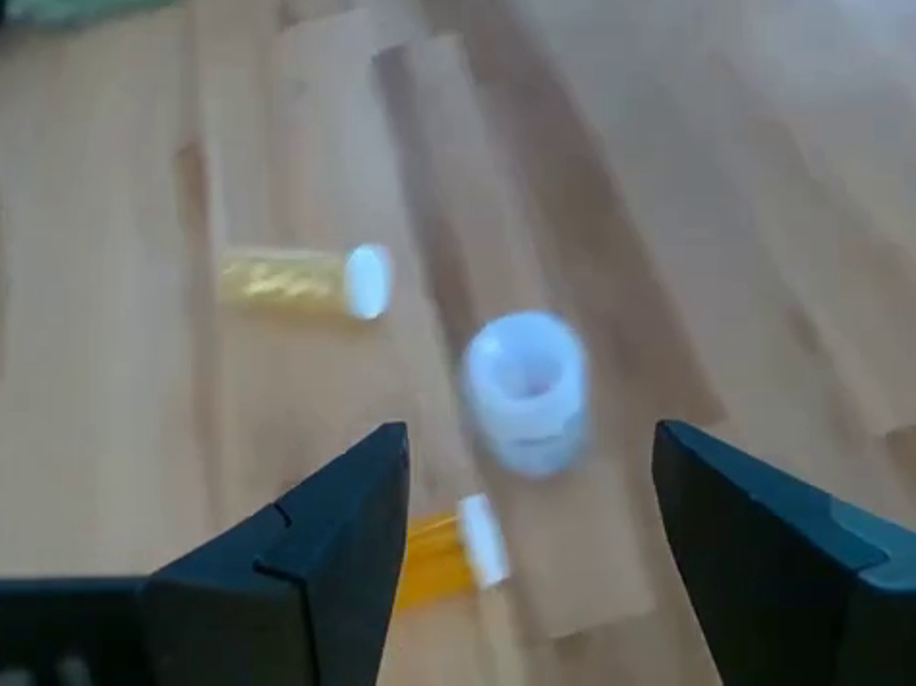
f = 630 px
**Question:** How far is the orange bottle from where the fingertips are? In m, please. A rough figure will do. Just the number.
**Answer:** 0.11

